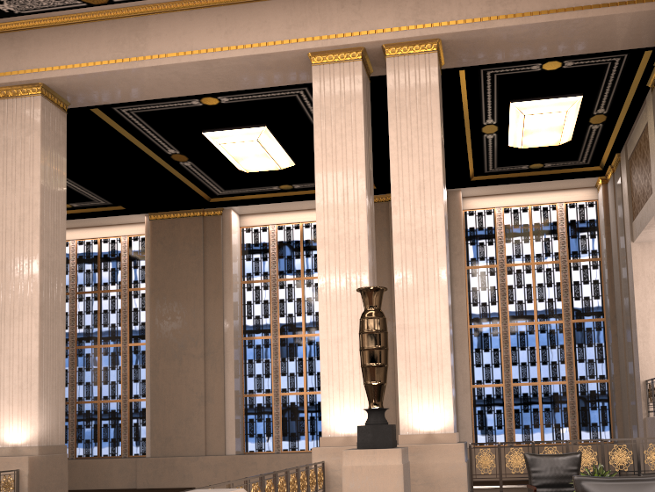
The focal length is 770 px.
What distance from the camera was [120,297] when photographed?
1908 cm

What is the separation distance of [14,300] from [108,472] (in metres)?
7.28

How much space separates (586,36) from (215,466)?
11.3m

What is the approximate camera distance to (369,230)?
34.7 feet

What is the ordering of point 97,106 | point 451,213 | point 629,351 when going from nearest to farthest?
point 97,106 < point 629,351 < point 451,213

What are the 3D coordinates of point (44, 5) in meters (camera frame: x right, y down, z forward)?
(-3.95, -3.32, 11.65)

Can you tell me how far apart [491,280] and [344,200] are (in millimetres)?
7607

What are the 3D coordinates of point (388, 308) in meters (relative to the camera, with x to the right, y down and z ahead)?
(1.34, 1.38, 16.97)

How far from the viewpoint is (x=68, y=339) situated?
19.1 metres

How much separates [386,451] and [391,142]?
436 cm

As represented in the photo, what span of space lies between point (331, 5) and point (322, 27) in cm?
33

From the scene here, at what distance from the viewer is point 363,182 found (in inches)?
417

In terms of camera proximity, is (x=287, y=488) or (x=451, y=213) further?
(x=451, y=213)

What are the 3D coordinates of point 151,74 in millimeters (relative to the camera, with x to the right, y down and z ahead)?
(-2514, -2428, 11717)

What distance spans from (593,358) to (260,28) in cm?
1002

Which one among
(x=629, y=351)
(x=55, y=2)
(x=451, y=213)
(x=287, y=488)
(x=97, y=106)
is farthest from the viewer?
(x=451, y=213)

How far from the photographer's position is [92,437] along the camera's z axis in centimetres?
1844

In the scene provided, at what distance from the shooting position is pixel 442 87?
40.2ft

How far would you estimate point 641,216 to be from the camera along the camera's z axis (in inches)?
531

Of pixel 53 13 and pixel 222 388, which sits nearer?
pixel 53 13

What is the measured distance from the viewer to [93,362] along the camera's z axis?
742 inches

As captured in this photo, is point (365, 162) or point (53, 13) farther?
point (53, 13)

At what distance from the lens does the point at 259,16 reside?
11280 millimetres
